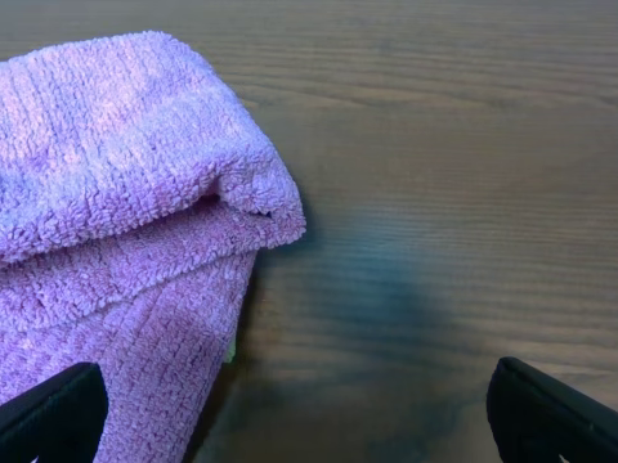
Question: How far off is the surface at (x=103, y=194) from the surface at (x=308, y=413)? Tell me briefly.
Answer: Approximately 0.121 m.

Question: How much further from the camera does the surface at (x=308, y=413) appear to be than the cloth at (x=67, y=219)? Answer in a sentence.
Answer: The surface at (x=308, y=413) is 0.039 m farther back.

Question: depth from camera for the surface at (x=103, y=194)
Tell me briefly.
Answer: 0.140 m, roughly.

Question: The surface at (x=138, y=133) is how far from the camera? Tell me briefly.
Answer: About 0.160 m.

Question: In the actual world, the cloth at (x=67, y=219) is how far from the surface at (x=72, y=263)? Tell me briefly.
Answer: Just about 0.020 m.

